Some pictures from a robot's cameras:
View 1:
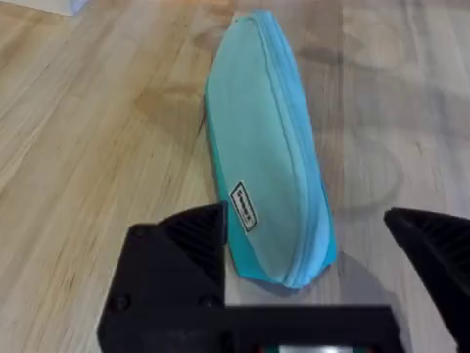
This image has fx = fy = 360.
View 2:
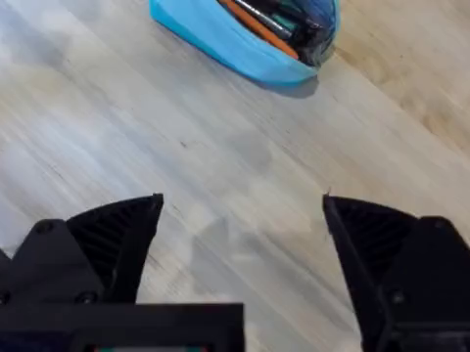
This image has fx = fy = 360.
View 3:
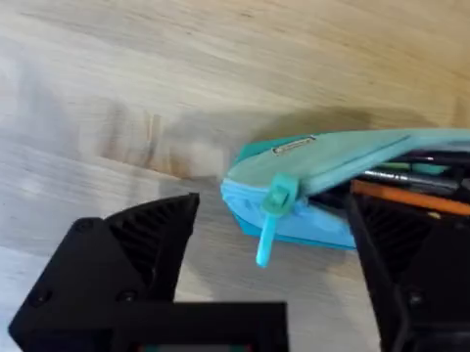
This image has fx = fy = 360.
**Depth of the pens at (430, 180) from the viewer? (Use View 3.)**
around 271mm

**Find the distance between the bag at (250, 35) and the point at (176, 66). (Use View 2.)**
around 125mm

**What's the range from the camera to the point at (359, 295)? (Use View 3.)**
around 312mm

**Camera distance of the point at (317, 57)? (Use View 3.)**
around 299mm

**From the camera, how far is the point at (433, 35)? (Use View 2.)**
around 440mm

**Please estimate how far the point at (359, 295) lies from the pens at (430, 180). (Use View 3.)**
around 119mm

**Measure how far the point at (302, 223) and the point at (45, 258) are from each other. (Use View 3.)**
around 213mm

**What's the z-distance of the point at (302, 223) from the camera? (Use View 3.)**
around 243mm

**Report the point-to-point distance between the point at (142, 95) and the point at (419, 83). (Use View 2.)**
around 342mm

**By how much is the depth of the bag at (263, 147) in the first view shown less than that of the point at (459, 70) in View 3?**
72mm

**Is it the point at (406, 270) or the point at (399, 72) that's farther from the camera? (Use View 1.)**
the point at (399, 72)

